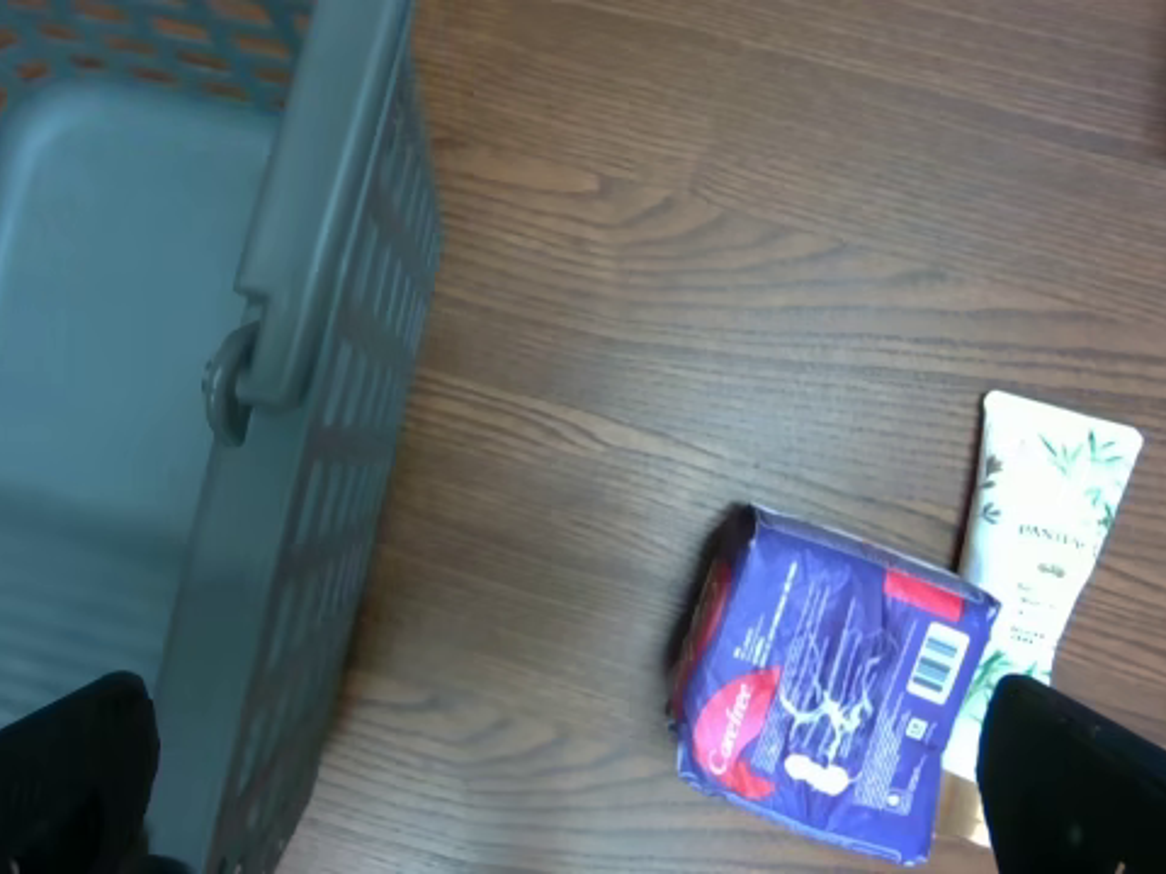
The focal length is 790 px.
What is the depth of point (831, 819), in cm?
34.7
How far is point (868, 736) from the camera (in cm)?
34.6
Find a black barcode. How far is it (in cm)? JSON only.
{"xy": [943, 647], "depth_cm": 34.9}
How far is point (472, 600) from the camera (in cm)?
41.3
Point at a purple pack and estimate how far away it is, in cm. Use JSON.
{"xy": [839, 630], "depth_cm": 34.9}
